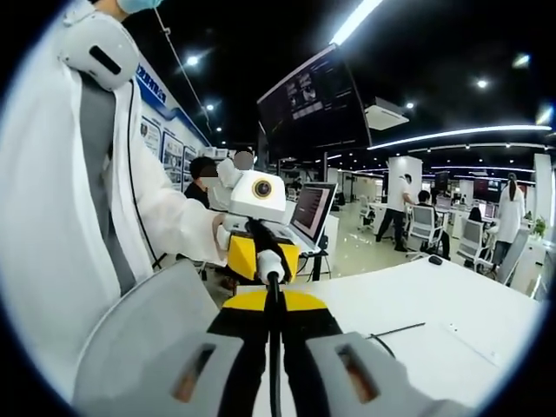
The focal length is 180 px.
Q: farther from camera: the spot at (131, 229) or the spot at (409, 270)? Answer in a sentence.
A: That's the spot at (409, 270).
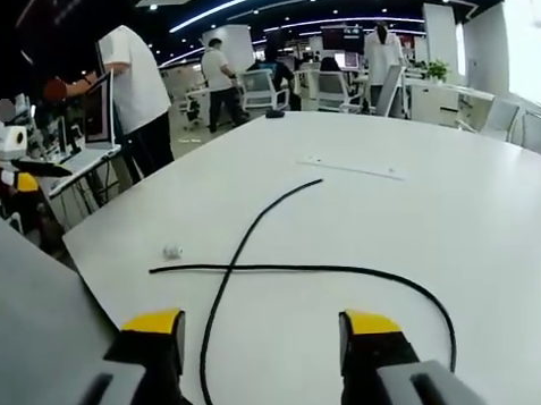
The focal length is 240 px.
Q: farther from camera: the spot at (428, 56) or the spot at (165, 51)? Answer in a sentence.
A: That's the spot at (165, 51).
